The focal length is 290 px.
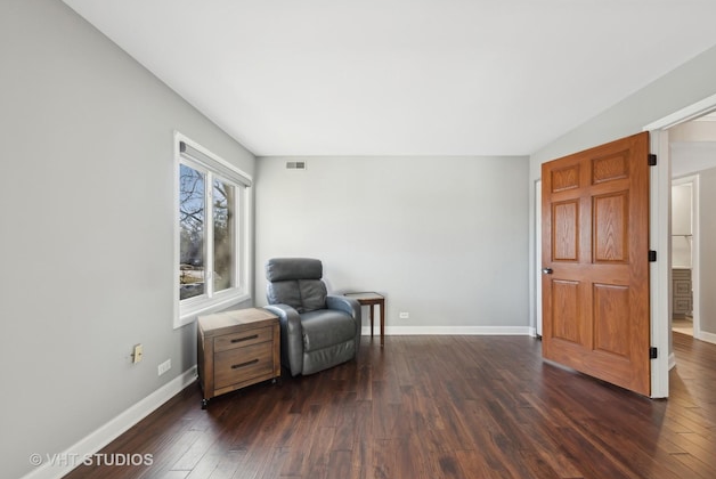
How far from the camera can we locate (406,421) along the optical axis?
1.98 meters

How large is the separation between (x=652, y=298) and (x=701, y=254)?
263 centimetres

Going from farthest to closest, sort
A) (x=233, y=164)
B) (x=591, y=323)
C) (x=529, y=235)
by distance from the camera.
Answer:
(x=529, y=235), (x=233, y=164), (x=591, y=323)

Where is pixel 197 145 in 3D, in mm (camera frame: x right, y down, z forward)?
(-1476, -863, 2657)

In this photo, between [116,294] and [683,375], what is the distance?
476cm

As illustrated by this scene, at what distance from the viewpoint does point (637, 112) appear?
242cm

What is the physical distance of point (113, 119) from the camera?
5.90 ft

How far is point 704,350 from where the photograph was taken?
3384mm

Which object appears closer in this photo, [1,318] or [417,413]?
[1,318]

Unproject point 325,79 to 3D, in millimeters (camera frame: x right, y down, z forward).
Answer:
(-246, -1201, 2179)

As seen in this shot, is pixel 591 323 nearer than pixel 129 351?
No

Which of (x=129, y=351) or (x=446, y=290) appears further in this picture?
(x=446, y=290)

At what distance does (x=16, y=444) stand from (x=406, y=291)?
3544 millimetres

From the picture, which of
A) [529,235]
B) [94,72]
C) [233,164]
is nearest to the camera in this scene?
[94,72]

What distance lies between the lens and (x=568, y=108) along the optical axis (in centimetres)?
271

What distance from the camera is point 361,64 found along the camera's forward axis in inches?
79.2

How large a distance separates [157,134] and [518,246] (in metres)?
4.28

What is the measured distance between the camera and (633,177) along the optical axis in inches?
94.0

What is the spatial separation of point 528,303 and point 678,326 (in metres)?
2.58

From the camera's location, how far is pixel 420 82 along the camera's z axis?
7.35 ft

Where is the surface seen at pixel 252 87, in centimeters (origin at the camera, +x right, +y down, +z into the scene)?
(-84, -121, 230)

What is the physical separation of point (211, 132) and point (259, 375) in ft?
7.80

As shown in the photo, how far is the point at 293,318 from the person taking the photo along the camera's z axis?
8.74 feet
